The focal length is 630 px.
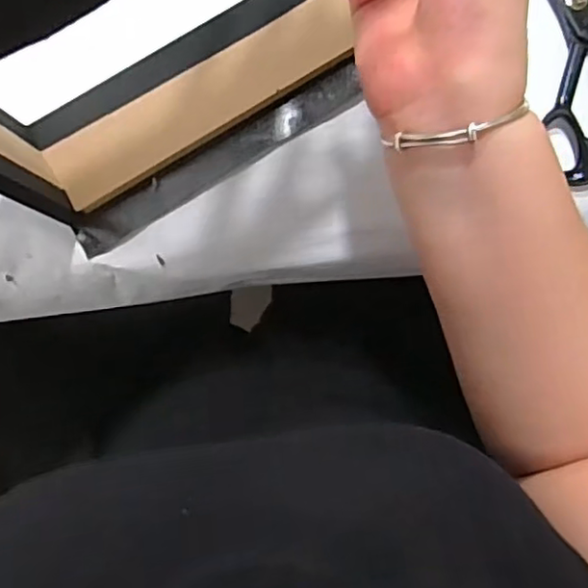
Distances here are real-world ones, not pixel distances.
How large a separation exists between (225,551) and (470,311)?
0.15 metres

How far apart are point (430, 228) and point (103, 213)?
0.809 ft

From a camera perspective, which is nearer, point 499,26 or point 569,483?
point 499,26

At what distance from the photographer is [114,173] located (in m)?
0.44

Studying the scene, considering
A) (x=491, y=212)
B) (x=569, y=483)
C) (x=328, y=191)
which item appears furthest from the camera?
(x=328, y=191)

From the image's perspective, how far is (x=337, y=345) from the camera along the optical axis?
535 mm

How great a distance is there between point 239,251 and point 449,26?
0.776ft

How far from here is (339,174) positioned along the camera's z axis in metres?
0.43

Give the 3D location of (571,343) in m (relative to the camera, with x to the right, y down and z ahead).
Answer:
(0.135, 0.024, 0.303)

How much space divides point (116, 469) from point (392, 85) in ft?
0.66

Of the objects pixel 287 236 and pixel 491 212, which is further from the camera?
pixel 287 236

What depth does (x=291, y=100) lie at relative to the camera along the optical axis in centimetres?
43.6

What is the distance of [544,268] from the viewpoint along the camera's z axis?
286mm

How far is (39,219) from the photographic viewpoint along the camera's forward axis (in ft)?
1.45

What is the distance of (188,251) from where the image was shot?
1.462 feet

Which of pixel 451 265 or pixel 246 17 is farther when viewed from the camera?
pixel 246 17

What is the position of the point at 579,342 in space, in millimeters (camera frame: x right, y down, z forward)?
(140, 23, 304)

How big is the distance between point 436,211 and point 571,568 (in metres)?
0.15

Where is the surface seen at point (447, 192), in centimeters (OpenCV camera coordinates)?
(6.9, -4.6, 27.9)

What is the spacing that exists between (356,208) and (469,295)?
145mm

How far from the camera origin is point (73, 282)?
0.45 m

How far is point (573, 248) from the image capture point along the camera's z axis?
0.29m

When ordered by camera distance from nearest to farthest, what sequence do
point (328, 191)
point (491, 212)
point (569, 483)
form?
point (491, 212), point (569, 483), point (328, 191)
